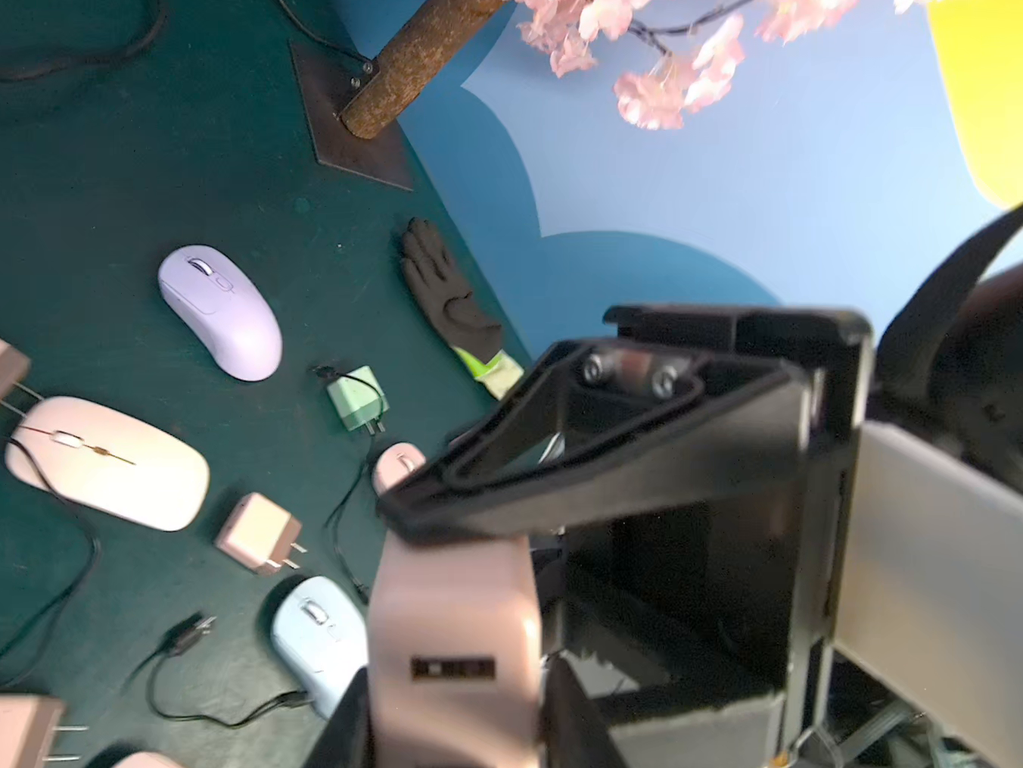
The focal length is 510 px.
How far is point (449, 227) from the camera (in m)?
0.690
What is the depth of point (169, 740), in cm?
31.6
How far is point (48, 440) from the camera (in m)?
0.299
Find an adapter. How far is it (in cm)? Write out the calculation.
Position in the image: (257, 535)
Opposite edges: (230, 515), (289, 553)
Span in pixels = √((289 - 230)² + (553 - 515)²) = 70 px
Real span ≈ 4.9 cm
Distance from the camera = focal length · real span / span in pixels = 510 · 4.9 / 70 = 35.7 cm
